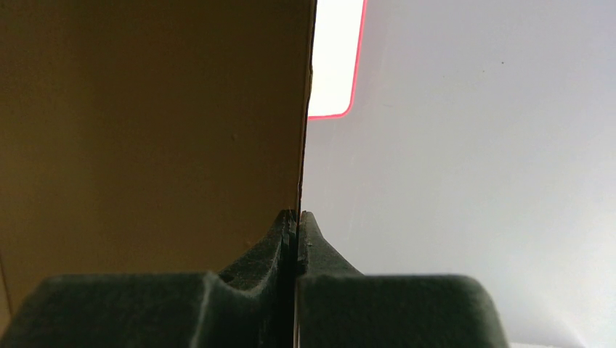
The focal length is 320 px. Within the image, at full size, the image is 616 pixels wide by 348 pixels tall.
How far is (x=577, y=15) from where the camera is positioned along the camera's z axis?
467 mm

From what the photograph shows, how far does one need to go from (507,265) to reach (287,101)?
0.659 meters

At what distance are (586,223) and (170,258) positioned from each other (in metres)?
0.712

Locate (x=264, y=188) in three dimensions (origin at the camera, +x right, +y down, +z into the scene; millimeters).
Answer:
(-24, 7, 168)

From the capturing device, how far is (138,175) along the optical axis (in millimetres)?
170

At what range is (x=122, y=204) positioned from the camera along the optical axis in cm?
17.5

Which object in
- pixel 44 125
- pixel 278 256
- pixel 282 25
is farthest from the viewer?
pixel 44 125

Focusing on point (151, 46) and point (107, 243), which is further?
point (107, 243)

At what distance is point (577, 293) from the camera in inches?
24.88

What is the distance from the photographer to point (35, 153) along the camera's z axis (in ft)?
0.560

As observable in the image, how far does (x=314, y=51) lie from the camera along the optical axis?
1.442 ft

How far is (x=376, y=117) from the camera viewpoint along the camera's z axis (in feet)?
1.850

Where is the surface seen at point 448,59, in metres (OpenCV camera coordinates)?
(0.226, -0.191, 0.510)

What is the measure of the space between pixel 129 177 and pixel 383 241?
1.815ft

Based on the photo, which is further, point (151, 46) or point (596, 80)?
point (596, 80)

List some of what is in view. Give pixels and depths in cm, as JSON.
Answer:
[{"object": "cardboard panel", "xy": [145, 109], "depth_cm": 16.2}]

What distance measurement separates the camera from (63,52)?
0.157 meters

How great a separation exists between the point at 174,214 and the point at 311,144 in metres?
0.433
